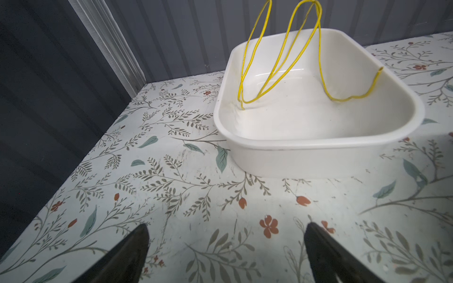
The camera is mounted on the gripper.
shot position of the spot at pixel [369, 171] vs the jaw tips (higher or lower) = higher
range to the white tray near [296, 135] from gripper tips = 15.1 cm
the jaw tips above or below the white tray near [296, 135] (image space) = below
